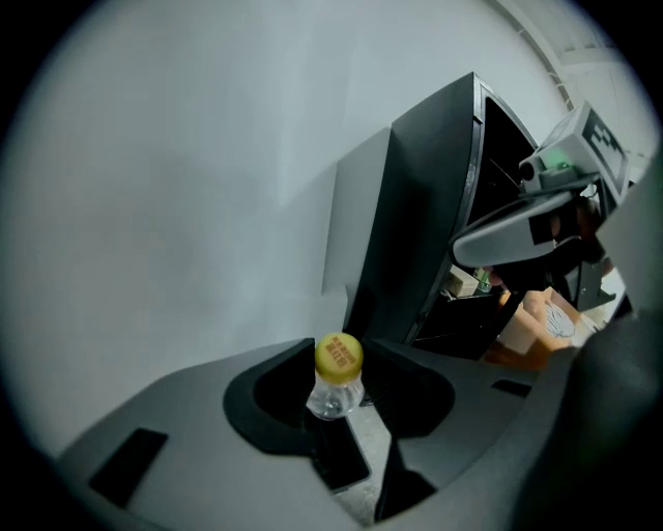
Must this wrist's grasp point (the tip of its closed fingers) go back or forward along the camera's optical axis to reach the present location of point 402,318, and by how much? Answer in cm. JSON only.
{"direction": "forward", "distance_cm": 25.3}

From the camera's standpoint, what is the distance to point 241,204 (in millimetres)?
392

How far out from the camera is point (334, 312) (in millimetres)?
613

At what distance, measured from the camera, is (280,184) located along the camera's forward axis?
1.334 ft

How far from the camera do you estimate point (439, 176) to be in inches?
10.08

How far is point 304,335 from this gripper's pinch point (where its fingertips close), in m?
0.605

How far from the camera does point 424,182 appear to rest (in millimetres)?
303

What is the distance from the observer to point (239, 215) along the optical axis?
0.402 metres

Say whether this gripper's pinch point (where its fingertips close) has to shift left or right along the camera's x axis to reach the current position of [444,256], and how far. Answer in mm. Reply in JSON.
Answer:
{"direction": "right", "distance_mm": 195}

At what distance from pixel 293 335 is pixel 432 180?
28.06 inches

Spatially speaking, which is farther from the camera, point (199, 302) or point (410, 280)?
point (199, 302)

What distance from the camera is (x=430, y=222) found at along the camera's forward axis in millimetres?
291

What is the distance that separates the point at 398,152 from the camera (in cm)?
40.3

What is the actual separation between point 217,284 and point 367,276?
21.64 inches

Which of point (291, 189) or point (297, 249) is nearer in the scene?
point (291, 189)

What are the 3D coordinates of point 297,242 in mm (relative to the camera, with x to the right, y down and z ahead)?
(-116, -68, 488)

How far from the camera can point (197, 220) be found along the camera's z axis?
0.373 metres

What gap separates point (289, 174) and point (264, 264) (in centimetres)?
28.8

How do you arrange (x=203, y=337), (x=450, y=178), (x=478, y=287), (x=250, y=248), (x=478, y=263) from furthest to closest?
(x=203, y=337) → (x=250, y=248) → (x=478, y=287) → (x=450, y=178) → (x=478, y=263)

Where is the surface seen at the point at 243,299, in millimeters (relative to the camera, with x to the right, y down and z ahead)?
(-322, 128, 504)

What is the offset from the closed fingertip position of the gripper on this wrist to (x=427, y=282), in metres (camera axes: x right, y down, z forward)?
(0.184, -0.014, 0.183)

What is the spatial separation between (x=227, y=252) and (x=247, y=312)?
0.238 meters

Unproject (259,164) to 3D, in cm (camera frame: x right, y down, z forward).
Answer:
(-20.4, -27.0, 36.1)

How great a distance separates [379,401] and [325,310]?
547 mm

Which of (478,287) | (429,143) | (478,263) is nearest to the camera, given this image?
(478,263)

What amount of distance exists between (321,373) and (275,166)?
468 millimetres

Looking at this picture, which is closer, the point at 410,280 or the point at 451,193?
the point at 451,193
